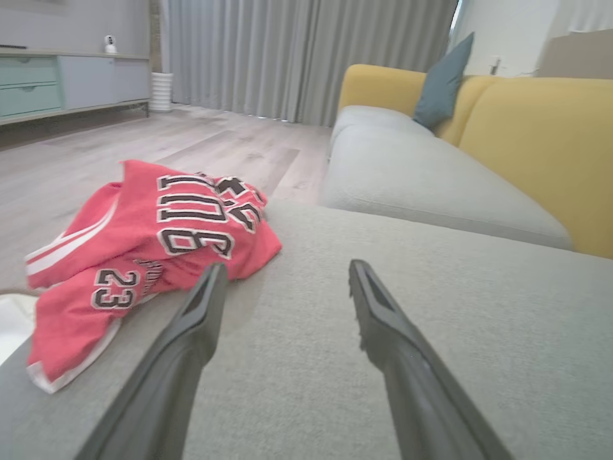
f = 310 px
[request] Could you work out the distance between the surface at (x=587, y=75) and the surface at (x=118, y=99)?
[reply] 2.87 meters
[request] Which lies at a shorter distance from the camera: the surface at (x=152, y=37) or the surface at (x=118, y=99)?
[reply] the surface at (x=118, y=99)
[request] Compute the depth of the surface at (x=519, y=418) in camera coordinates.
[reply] 0.22 meters
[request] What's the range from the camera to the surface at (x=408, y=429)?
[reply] 0.06 meters
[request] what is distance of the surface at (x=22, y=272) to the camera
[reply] 0.79 meters
